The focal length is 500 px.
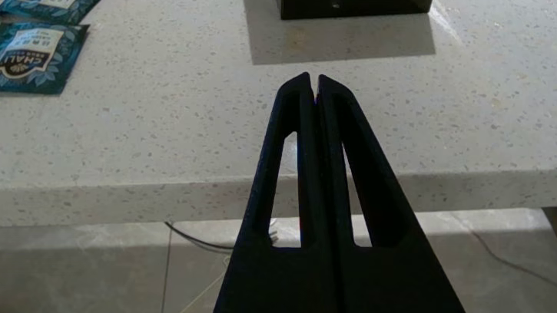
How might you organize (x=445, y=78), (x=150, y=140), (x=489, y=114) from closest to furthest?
1. (x=150, y=140)
2. (x=489, y=114)
3. (x=445, y=78)

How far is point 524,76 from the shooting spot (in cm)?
38.0

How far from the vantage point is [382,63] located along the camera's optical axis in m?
0.387

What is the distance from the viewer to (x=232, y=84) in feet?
1.199

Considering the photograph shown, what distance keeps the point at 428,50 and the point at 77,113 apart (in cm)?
27.2

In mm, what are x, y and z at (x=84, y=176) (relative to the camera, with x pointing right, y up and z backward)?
(-118, -12, -303)

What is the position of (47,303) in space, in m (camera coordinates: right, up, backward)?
(-0.530, -0.335, -1.156)

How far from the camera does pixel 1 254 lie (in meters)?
1.234

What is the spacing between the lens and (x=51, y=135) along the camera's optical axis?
32.6cm

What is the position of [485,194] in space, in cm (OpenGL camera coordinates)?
(13.3, -2.4, -32.5)

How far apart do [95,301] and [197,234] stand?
28.1 cm

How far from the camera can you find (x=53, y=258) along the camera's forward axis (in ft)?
4.029

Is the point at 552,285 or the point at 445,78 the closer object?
the point at 445,78

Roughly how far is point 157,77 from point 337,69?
137 mm

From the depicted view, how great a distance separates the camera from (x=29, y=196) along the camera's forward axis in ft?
0.994

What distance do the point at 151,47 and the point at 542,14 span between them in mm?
345

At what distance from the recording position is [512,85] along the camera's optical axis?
371 millimetres

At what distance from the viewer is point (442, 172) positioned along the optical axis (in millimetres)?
312

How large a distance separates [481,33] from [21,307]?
114.0 cm

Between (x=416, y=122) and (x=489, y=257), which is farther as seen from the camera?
(x=489, y=257)

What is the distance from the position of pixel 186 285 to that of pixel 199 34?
89.4cm

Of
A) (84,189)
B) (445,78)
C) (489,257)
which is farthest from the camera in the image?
(489,257)
